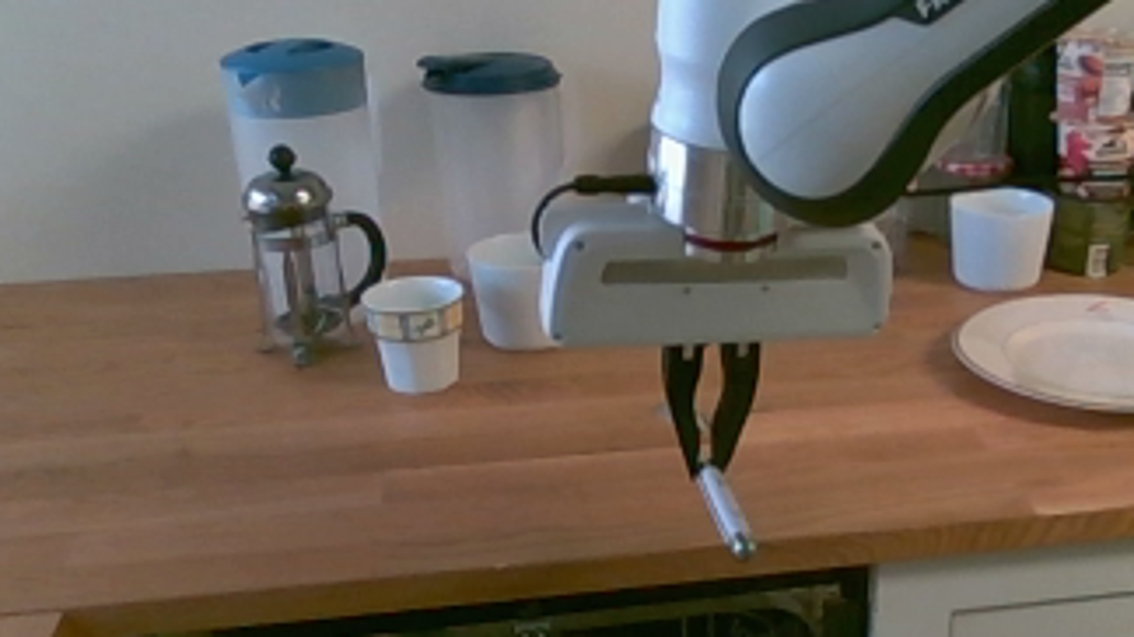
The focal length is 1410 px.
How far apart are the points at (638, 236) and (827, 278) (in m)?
0.114
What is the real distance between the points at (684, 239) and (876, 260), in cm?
11.2
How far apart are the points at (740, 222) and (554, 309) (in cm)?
11.6
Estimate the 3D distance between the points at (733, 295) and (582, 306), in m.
0.085
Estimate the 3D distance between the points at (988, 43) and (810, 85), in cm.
7.6
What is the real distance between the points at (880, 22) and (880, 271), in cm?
23.6
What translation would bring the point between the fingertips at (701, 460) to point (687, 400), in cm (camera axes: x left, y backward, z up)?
0.7, 3.8, 3.7
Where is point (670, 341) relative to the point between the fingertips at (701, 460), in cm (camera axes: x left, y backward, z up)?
1.6, 6.2, 7.1
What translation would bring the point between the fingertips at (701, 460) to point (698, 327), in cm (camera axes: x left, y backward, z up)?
0.0, 7.1, 7.9
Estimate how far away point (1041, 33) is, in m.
0.569
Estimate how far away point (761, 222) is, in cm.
75.2
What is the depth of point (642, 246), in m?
0.770
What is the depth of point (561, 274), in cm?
76.8
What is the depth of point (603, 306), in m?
0.784
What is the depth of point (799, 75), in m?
0.599
